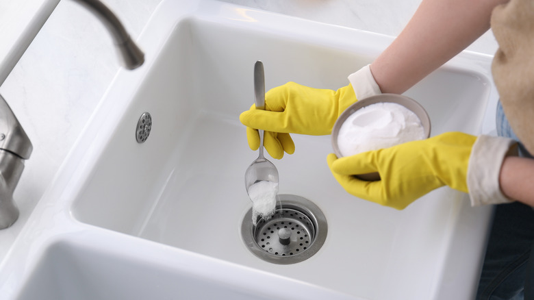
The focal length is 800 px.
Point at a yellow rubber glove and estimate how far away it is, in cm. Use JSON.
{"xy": [407, 169], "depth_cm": 91.3}
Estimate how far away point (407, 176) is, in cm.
91.8
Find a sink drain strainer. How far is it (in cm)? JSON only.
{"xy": [287, 231], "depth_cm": 111.3}
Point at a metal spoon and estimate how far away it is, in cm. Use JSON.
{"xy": [260, 163], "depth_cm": 112.3}
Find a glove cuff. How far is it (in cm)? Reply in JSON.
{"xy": [487, 169], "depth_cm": 87.3}
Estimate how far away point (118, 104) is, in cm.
105.1
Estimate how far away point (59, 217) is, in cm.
94.2
